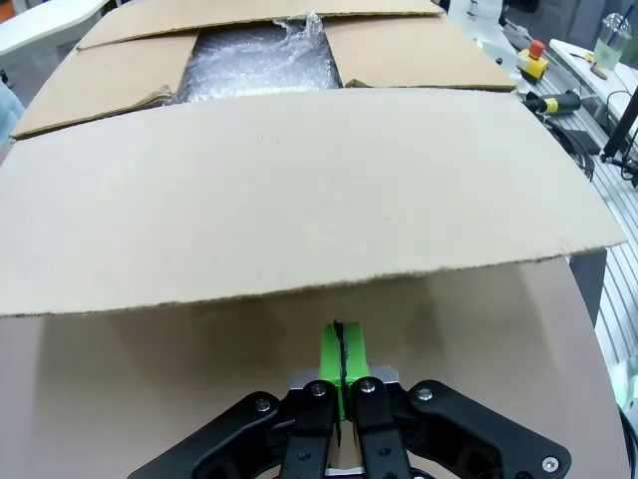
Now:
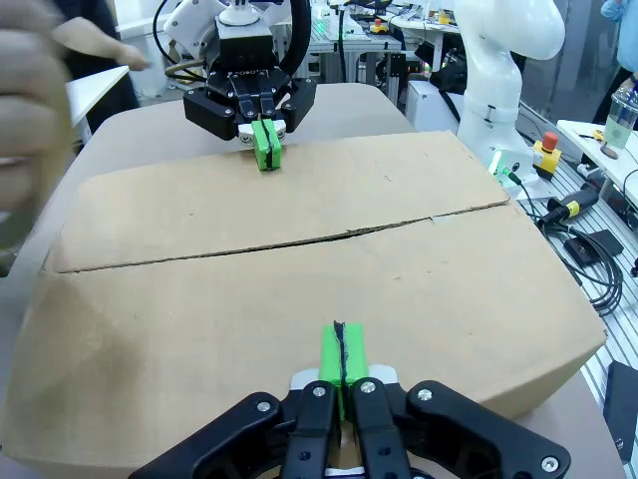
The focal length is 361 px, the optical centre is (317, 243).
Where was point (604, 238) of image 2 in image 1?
[581, 136]
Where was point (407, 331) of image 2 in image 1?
[336, 53]
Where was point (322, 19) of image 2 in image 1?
out of view
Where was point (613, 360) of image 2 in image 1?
hidden
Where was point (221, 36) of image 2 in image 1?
out of view
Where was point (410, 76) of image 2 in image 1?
out of view
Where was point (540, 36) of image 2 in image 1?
out of view
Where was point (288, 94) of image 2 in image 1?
out of view
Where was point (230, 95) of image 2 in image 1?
out of view
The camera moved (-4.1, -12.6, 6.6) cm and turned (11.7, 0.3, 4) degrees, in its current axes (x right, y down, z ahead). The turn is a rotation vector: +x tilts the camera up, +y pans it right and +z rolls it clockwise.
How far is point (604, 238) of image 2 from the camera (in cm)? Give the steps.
In image 1: (581, 136)
Lens distortion: too large to triangulate
Depth ≈ 55.8 cm
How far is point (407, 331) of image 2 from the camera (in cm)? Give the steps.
In image 1: (336, 53)
Lens distortion: too large to triangulate
Depth ≈ 17.5 cm
